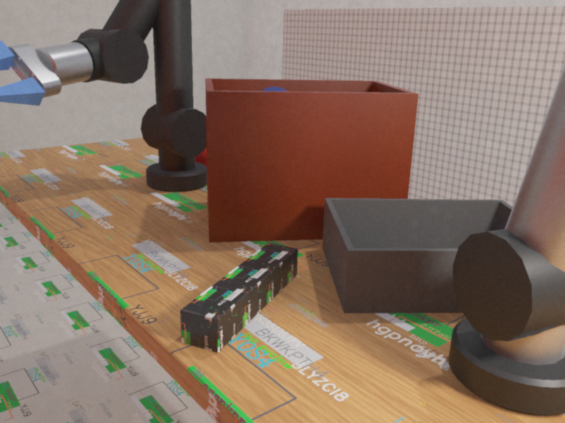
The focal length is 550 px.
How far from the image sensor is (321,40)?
165.0 cm

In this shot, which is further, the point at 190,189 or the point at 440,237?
the point at 190,189

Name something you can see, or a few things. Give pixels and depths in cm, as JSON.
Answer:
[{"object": "box", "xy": [237, 297], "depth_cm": 57.2}]

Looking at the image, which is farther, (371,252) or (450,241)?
(450,241)

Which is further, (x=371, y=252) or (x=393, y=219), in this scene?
(x=393, y=219)

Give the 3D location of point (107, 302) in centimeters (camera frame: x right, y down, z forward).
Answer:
(-21.0, 11.0, 66.4)

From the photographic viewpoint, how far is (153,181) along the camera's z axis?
3.484ft

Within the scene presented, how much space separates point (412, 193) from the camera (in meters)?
1.483

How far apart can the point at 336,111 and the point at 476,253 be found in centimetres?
36.3

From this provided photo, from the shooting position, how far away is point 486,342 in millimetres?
501

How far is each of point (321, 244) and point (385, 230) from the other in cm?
9.5

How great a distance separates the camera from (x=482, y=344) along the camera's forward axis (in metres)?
0.504

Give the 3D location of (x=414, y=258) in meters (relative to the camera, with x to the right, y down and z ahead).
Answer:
(0.145, 0.052, 0.608)

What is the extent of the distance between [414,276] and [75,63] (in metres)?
0.645

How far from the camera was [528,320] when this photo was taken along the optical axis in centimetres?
43.3

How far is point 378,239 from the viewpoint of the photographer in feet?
2.629

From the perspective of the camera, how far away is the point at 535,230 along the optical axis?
43.8 centimetres
